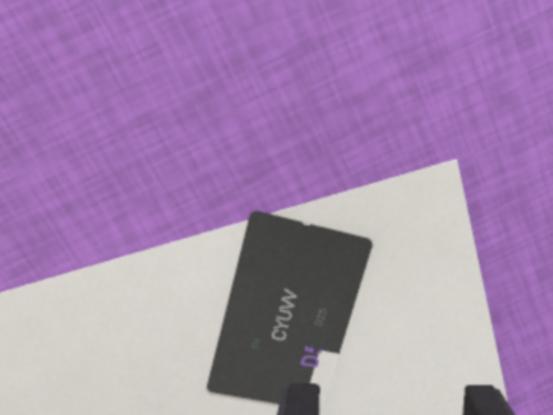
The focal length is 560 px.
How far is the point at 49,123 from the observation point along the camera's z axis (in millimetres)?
230

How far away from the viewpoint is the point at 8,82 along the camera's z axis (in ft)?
0.744

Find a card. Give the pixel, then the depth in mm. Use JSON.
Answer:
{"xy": [287, 307], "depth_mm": 244}

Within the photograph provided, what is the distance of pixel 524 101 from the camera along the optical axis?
0.226 metres

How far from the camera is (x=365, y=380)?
25.4 cm

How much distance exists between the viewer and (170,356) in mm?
250

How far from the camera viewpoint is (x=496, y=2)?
0.713ft

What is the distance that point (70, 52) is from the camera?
224mm
